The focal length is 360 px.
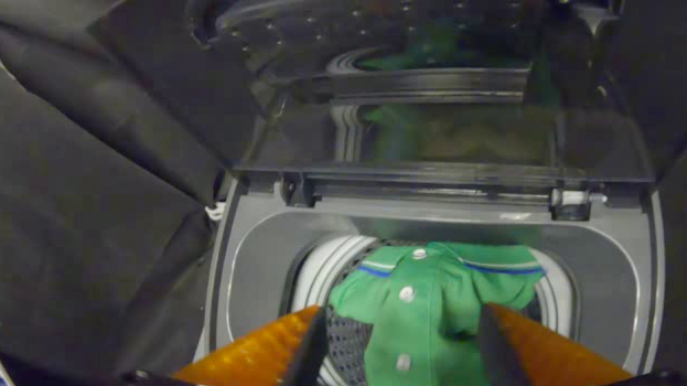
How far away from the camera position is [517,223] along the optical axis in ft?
0.689

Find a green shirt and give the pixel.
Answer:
(422,344)

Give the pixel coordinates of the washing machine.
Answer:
[631, 288]

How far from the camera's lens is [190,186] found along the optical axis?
1054 millimetres

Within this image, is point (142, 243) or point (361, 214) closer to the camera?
point (361, 214)

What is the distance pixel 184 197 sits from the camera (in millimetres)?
1056

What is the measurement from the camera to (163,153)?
0.913m

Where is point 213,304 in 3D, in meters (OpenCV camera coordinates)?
(-0.117, 0.111, 0.281)

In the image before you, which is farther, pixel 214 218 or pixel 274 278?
pixel 214 218

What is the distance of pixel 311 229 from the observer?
0.310 m

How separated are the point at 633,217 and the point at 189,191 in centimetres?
112.0

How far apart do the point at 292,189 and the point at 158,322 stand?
119.6 centimetres

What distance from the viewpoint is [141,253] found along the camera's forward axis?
3.370 ft

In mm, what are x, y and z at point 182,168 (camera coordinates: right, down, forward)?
(-487, -75, 985)

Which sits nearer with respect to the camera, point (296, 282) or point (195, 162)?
point (296, 282)

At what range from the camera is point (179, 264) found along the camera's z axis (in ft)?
3.851

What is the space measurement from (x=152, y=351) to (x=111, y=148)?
2.747 ft

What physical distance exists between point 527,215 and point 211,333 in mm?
272

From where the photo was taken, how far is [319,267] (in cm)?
34.1
